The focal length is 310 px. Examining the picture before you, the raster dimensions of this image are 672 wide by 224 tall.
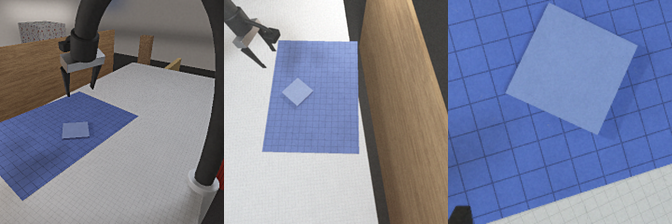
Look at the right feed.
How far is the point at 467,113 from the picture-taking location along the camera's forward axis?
339 mm

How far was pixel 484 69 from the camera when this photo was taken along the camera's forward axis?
338 mm

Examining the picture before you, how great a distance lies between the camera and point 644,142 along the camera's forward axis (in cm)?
34.4

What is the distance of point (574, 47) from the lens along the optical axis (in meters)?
0.329

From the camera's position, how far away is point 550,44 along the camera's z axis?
0.329m

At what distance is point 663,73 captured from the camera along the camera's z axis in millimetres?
341

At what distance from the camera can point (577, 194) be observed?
34.5cm
